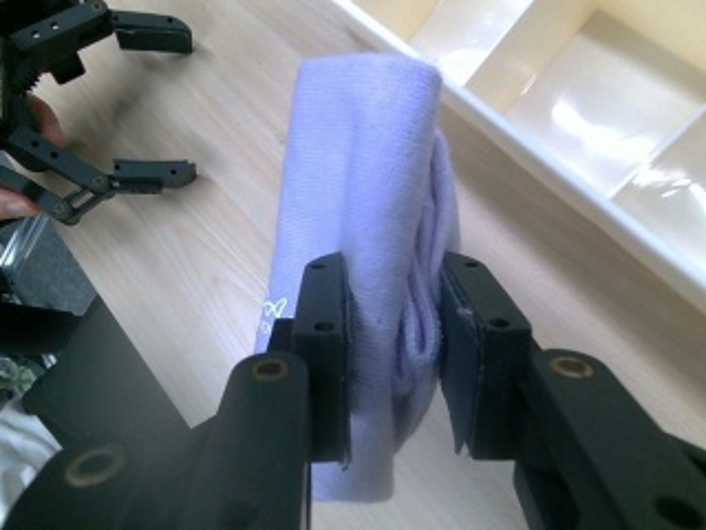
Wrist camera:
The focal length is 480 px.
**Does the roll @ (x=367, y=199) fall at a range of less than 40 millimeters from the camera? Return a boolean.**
False

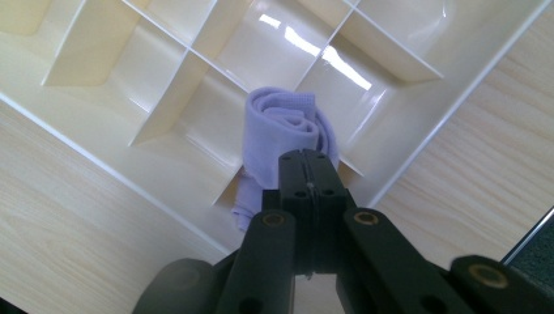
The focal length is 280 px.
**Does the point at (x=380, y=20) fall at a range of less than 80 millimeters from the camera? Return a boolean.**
False

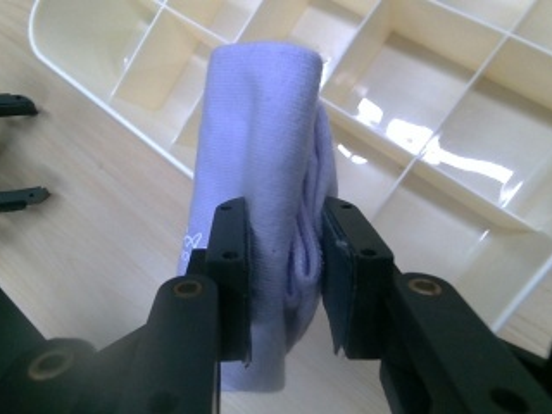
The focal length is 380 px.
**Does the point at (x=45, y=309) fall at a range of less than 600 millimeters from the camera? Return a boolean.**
True

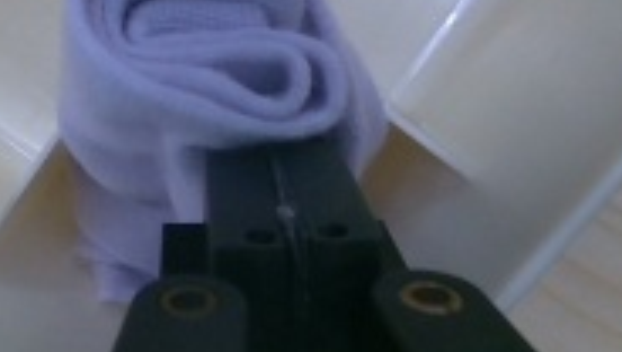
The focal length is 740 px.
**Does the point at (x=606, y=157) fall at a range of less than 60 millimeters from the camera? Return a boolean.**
False

